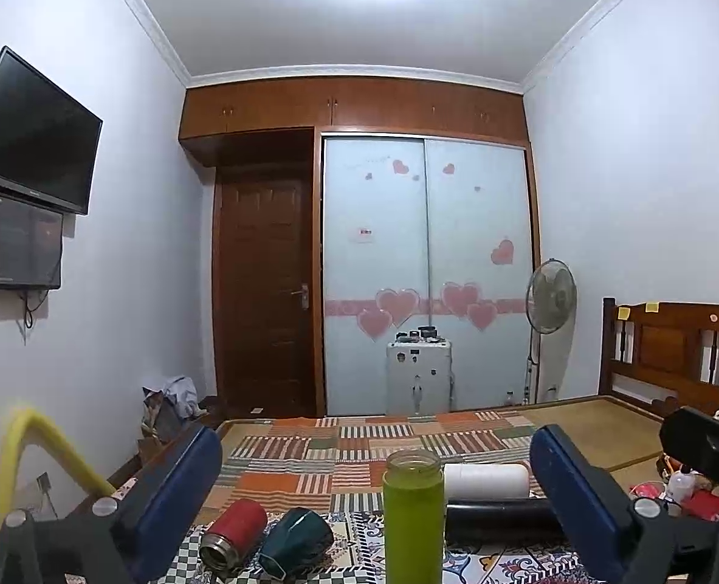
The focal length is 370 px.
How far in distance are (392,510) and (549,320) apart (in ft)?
6.305

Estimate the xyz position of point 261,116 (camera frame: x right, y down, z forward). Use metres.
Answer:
(-0.692, -1.236, 2.365)

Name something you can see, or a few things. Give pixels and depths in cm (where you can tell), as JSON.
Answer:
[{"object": "white cup", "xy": [487, 481], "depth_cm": 46.6}, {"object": "yellow bar", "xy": [8, 456]}, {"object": "red cup", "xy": [234, 538], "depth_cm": 37.2}, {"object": "dark teal cup", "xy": [296, 542], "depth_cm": 36.3}, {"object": "black cup", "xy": [504, 522], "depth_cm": 38.9}, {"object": "green cup", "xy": [414, 529], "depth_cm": 30.2}]

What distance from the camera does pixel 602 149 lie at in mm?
1621

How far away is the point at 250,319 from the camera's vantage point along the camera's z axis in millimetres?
2981

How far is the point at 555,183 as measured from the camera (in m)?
2.176

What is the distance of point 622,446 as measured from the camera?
3.255 feet

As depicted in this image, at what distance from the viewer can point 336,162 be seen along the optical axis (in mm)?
2434

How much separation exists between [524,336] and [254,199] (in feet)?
7.824

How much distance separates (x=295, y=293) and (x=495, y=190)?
1729 mm

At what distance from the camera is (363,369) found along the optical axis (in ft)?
7.889

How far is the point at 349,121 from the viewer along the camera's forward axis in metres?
2.398

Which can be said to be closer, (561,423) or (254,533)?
(254,533)

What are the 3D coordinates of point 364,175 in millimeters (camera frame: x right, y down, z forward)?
(28, -788, 2440)

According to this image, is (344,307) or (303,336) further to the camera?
(303,336)

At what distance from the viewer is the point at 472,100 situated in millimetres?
2449

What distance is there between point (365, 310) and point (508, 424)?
125.5 centimetres

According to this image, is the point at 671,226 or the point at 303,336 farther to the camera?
the point at 303,336
